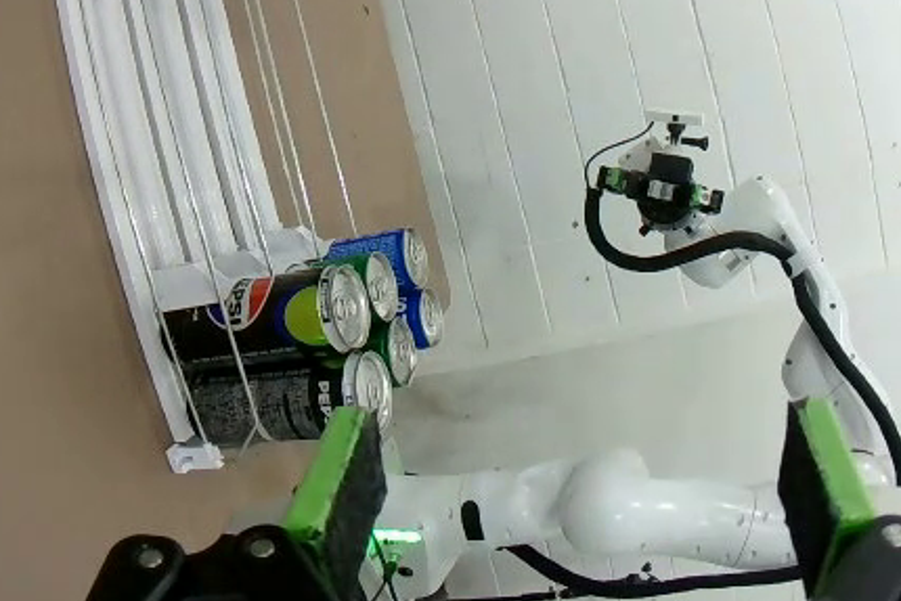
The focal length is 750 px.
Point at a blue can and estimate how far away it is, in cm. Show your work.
Position in the image: (422, 308)
Endpoints: (420, 292), (420, 348)
Size in the image = 348 − 292 = 56 px
Physical size ≈ 4.7 cm
Distance = focal length × physical size ÷ size in the image = 750 × 4.7 ÷ 56 = 62.9 cm
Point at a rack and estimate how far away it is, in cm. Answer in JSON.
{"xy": [189, 139], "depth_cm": 56.9}
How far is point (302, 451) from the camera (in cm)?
64.7
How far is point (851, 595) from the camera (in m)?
0.08
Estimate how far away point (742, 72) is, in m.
1.88
